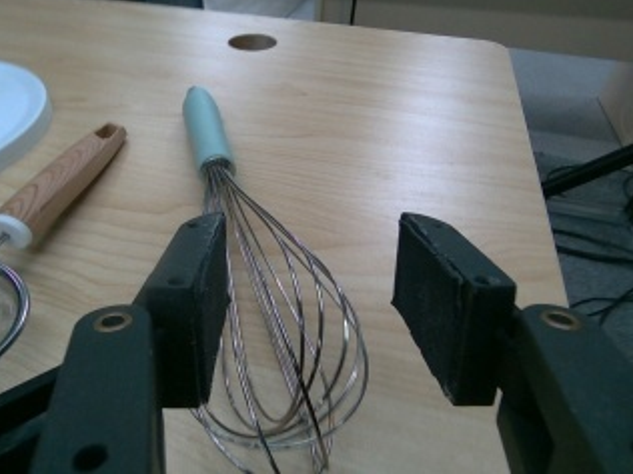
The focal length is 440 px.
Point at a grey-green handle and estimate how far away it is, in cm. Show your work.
Location: (205, 125)
Edge pixels: (189, 132), (222, 123)
Size in the image = sqrt((222 - 189)^2 + (132 - 123)^2) = 34 px
Real size ≈ 2.0 cm
Depth = focal length * real size / size in the image = 440 * 2.0 / 34 = 25.9 cm
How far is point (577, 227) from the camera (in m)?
1.231
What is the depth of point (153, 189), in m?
0.257
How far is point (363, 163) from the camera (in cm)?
28.1
